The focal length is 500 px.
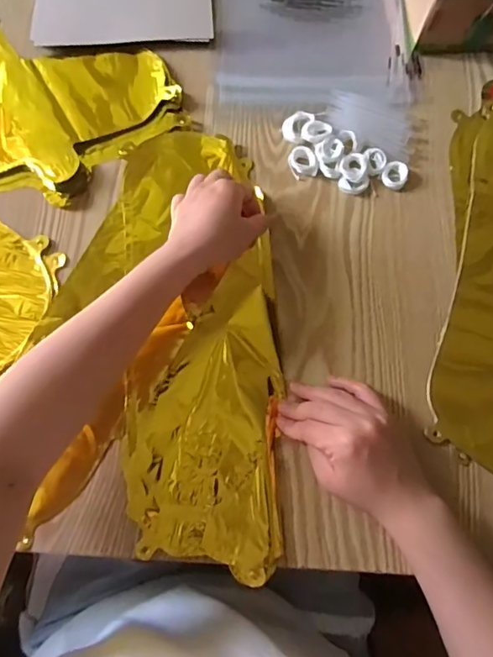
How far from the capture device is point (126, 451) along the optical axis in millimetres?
427

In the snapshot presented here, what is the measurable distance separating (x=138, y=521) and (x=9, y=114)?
1.399 ft

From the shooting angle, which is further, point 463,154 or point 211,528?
point 463,154

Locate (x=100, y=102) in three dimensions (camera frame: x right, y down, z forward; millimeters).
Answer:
(-154, -238, 511)

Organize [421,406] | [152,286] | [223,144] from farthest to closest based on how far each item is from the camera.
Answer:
[223,144]
[421,406]
[152,286]

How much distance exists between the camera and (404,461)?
388mm

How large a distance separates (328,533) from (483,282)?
0.269 meters

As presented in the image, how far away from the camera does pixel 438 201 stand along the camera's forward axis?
19.51 inches

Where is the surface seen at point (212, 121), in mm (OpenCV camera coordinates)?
(-36, -218, 516)

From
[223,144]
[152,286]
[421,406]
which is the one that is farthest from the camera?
[223,144]

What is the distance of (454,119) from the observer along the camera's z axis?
1.713 ft

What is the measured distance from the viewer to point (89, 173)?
496 millimetres

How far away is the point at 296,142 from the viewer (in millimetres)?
505

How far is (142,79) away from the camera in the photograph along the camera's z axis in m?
0.518

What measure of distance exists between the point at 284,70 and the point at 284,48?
0.030 m

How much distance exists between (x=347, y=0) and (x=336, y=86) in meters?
0.129

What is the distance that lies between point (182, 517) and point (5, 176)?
374 mm

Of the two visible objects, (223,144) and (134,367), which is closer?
(134,367)

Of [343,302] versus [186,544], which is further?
[343,302]

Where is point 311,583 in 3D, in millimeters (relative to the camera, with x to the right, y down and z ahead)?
(70, 277, 547)

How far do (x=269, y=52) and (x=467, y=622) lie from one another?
55.9 centimetres

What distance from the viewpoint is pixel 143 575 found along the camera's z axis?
0.508 meters

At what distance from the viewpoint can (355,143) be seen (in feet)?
1.643
